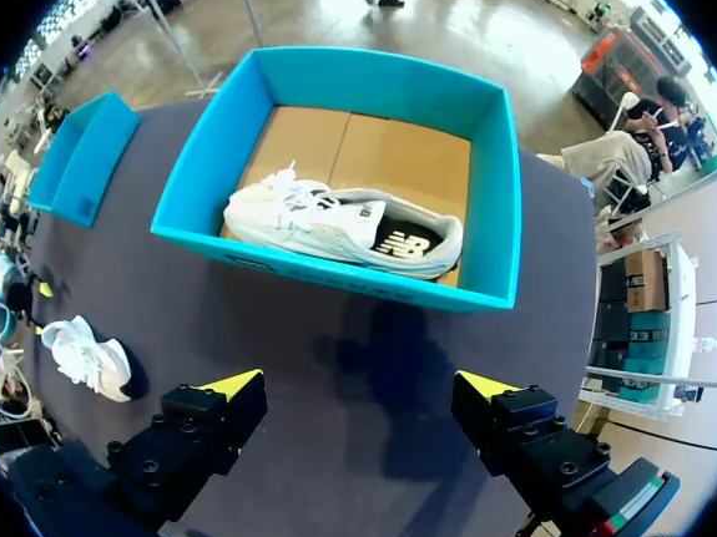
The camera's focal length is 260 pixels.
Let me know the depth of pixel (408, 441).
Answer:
It's 30.8 cm away.
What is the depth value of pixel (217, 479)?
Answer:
About 28.4 cm from the camera.
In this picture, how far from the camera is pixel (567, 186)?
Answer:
About 39.1 cm from the camera.
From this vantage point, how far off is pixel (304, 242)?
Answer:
26.6 cm, roughly.
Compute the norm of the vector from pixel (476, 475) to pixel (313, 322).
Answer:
They're about 36.6 cm apart.
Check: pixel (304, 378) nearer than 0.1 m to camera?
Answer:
no
